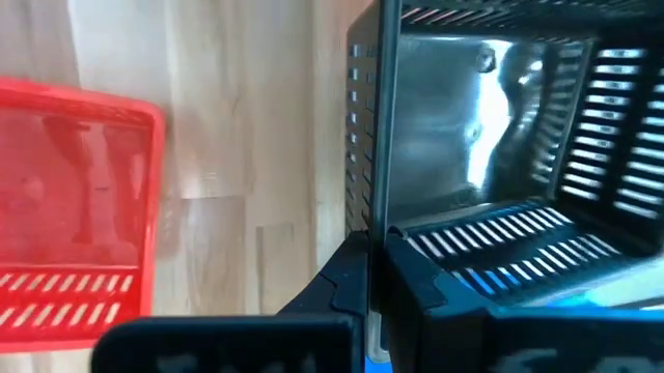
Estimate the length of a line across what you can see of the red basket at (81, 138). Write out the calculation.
True size ≈ 11.3 cm
Opposite edges: (82, 91), (82, 347)
Size in pixels = 347 - 91 = 256 px
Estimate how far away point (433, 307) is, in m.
0.06
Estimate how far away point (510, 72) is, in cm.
20.4
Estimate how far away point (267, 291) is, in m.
0.23
